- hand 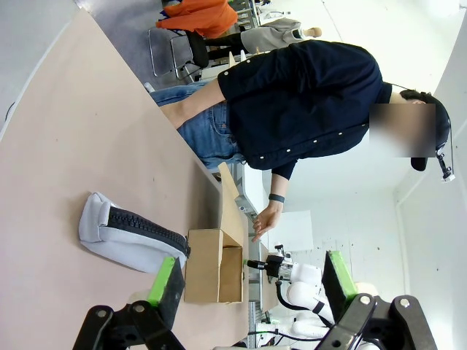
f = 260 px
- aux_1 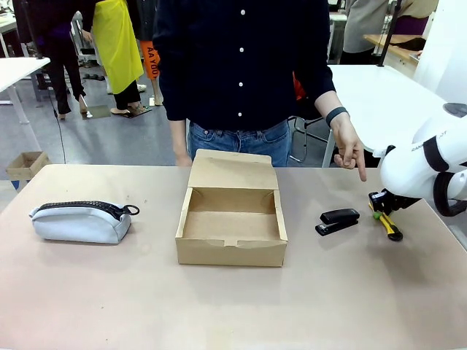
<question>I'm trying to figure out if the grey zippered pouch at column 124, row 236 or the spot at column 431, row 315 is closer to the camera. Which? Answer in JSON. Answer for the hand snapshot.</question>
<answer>{"value": "grey zippered pouch at column 124, row 236"}</answer>
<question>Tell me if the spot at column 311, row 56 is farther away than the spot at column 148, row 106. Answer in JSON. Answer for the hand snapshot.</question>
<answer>{"value": true}</answer>
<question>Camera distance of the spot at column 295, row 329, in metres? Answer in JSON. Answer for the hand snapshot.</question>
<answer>{"value_m": 1.82}</answer>
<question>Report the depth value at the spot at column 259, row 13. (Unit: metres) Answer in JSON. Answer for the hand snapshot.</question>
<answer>{"value_m": 2.64}</answer>
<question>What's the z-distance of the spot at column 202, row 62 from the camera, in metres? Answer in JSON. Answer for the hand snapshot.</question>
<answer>{"value_m": 2.26}</answer>
